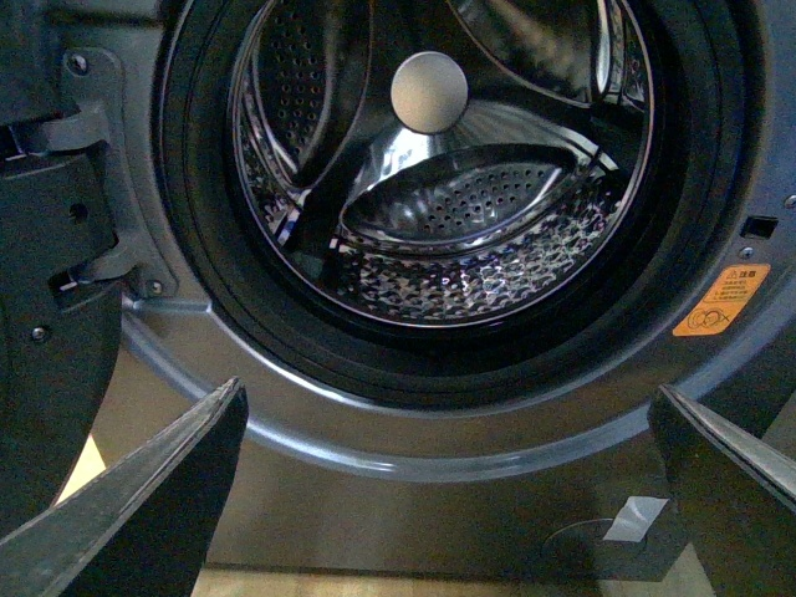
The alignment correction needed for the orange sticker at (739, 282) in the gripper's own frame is 9 in to the right and 4 in down.
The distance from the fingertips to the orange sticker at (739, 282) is 13 in.
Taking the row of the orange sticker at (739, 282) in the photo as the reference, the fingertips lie below it.
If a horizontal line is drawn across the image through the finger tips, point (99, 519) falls below it.
